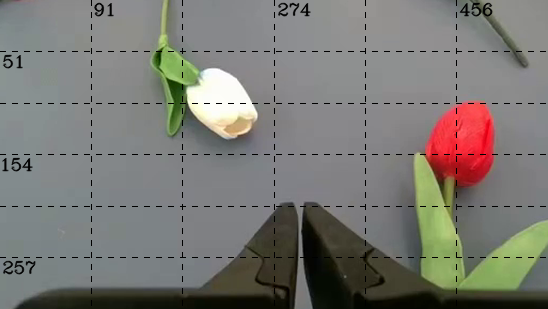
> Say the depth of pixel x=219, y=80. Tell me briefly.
Its depth is about 0.199 m.
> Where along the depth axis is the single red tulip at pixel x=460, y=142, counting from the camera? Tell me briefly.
About 0.169 m.
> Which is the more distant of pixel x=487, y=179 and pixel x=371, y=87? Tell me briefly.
That would be pixel x=371, y=87.
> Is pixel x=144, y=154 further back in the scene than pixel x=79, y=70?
No
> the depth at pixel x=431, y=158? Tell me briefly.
It's about 0.180 m away.
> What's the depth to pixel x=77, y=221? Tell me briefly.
0.174 m.
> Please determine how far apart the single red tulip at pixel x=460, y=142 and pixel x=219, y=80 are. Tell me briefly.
It comes to 0.131 m.
